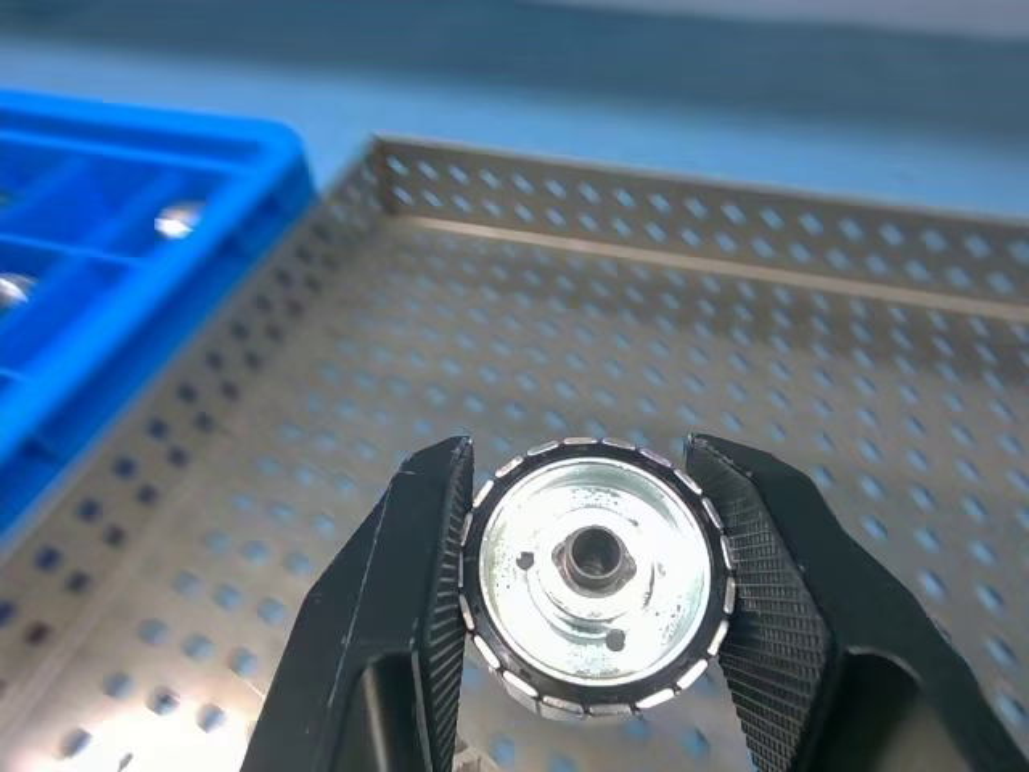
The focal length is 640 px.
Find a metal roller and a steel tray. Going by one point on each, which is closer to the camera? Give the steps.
Metal roller: pixel (594, 573), depth ~ 8.1 cm
Steel tray: pixel (899, 401), depth ~ 23.4 cm
Compare the depths: 8.1 < 23.4
Answer: metal roller
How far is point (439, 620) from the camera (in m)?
0.07
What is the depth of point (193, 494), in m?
0.22
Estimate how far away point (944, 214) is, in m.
0.24
